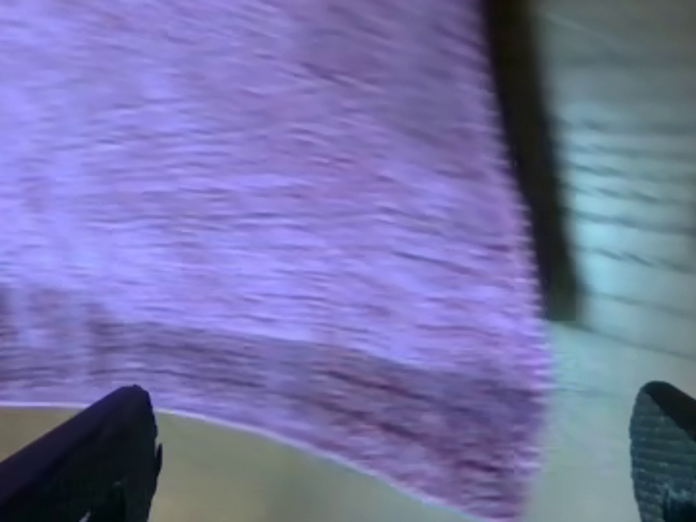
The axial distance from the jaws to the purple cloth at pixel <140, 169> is 2.7 inches.
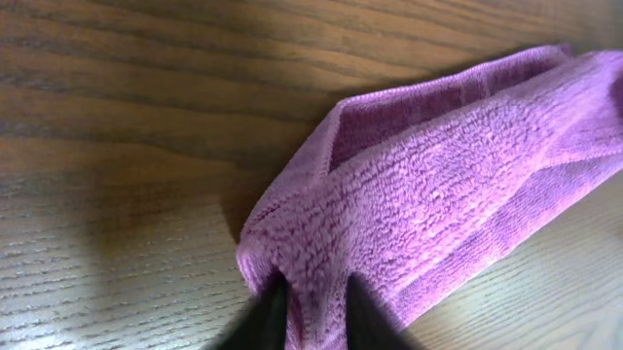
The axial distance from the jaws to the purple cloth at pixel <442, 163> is 1.7 inches.
